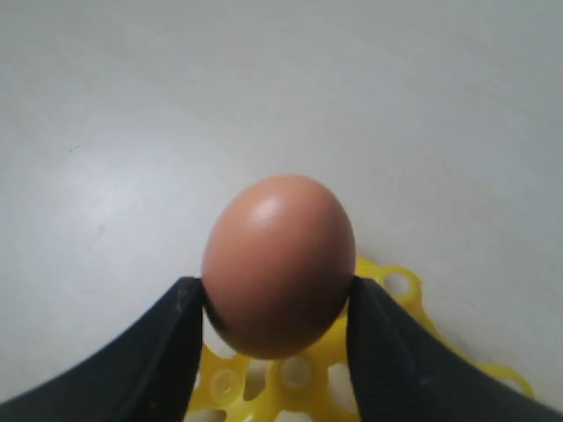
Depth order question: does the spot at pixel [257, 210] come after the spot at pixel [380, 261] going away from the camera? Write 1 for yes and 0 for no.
0
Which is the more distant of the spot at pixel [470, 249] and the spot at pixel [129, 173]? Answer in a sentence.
Comparing the spot at pixel [470, 249] with the spot at pixel [129, 173], the object at greater depth is the spot at pixel [129, 173].
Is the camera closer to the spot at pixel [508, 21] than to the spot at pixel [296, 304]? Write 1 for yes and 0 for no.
0
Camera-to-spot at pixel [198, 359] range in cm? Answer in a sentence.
From the viewpoint of this photo, the spot at pixel [198, 359] is 11.0cm away.
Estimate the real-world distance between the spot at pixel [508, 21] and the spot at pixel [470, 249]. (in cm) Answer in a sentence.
The segment joining the spot at pixel [508, 21] and the spot at pixel [470, 249] has a length of 16.4cm.
